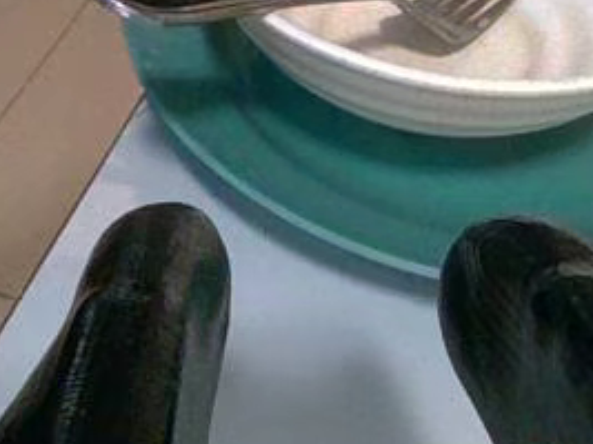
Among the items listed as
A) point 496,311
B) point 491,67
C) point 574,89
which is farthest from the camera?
point 491,67

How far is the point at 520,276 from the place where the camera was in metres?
0.083

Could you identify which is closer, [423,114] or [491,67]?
[423,114]

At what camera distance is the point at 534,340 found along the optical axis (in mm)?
79

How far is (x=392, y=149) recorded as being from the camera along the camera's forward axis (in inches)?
9.63

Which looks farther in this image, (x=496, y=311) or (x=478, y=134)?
(x=478, y=134)

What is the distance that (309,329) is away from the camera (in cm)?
22.4

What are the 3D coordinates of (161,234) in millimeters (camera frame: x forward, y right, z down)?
(84, -13, 1)

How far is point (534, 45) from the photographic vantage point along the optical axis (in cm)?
27.1

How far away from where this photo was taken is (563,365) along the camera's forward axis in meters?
0.073

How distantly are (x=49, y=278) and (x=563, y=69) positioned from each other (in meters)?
0.155

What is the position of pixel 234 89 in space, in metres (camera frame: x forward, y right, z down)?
(0.250, -0.017, -0.037)

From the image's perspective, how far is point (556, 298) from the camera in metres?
0.076

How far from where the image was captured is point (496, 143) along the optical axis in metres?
0.250

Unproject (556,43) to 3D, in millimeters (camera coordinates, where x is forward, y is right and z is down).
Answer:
(268, 77, -53)

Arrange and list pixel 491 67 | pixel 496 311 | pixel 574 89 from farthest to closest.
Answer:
pixel 491 67
pixel 574 89
pixel 496 311

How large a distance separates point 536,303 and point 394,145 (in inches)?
6.69

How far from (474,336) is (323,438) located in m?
0.120

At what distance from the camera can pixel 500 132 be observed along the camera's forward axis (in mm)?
225

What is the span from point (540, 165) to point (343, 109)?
56 mm
